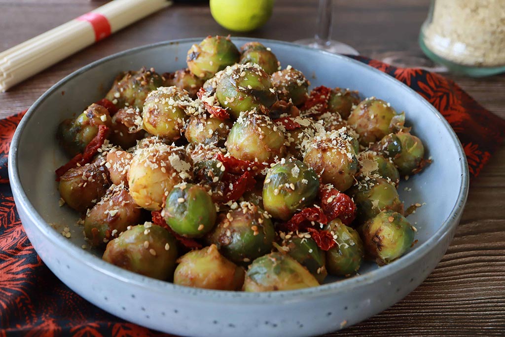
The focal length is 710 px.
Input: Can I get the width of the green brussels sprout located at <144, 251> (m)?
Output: 0.036 meters
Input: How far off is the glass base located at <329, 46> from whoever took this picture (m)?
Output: 0.647 meters
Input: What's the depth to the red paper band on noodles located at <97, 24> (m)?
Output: 0.606 meters
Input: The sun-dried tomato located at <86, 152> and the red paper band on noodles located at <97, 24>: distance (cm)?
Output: 21.6 centimeters
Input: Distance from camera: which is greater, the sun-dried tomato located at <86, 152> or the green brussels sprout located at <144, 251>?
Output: The sun-dried tomato
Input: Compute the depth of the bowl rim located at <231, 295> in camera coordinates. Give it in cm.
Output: 32.2 centimeters
